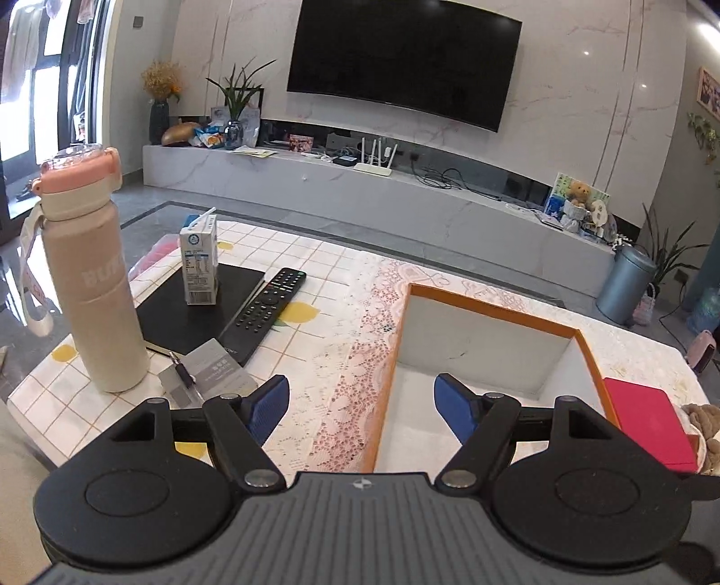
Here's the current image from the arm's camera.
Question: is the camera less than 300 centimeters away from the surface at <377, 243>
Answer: Yes.

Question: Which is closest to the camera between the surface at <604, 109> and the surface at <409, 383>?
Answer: The surface at <409, 383> is nearer.

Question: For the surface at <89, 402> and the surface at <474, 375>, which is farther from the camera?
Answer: The surface at <474, 375>, by depth.

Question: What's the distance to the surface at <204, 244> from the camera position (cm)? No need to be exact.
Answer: Somewhere near 37 centimeters.

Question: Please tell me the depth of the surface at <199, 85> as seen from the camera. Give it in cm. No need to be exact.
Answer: Roughly 177 centimeters from the viewpoint.

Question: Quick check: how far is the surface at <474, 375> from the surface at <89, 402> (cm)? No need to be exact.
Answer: It comes to 44 centimeters.

